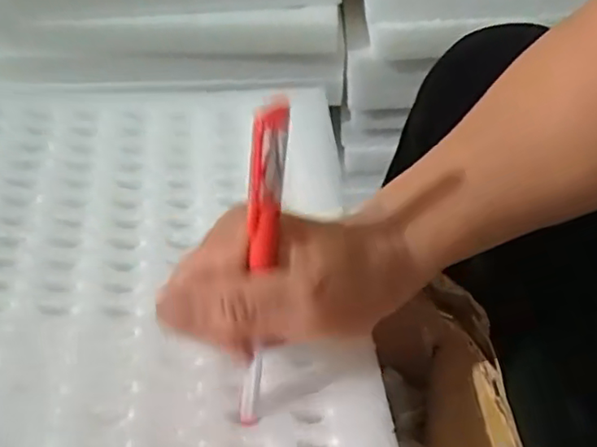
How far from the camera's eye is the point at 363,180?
0.68m

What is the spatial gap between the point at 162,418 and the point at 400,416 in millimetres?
251

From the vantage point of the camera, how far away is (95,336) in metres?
0.29

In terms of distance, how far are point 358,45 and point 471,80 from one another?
0.14 metres

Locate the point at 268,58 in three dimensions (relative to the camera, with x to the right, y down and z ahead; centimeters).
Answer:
(-2.7, -14.9, 55.2)

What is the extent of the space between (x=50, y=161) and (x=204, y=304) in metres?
0.19

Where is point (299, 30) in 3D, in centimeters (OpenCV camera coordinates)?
(0.1, -16.3, 51.6)

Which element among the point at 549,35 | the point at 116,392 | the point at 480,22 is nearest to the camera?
the point at 116,392

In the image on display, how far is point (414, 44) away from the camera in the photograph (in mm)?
526

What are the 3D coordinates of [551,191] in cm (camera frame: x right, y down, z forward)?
(12.5, -1.6, 30.0)

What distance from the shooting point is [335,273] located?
0.24 meters

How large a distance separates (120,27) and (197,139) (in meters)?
0.20

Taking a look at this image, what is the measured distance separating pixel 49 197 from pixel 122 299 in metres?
0.08

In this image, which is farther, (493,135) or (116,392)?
(493,135)

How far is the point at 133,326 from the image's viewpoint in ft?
0.98

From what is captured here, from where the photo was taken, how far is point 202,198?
35.6 cm

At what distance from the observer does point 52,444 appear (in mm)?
247

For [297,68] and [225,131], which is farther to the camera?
[297,68]

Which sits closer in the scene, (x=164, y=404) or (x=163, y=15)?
(x=164, y=404)

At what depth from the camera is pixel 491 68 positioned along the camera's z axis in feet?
1.42

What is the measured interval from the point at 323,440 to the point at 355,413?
0.066ft

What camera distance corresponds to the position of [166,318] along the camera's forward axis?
22.9 cm

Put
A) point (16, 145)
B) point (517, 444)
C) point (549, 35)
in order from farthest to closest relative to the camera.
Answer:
point (16, 145) → point (549, 35) → point (517, 444)
